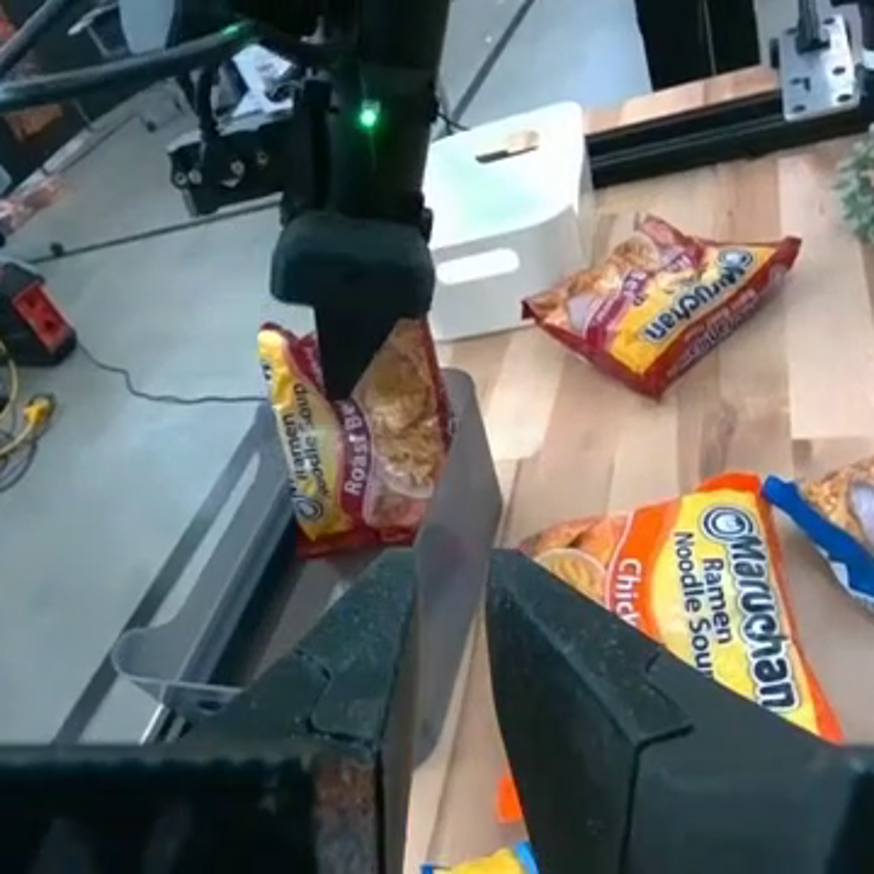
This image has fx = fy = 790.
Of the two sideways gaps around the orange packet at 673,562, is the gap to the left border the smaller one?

no

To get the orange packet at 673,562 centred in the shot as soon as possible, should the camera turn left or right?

right

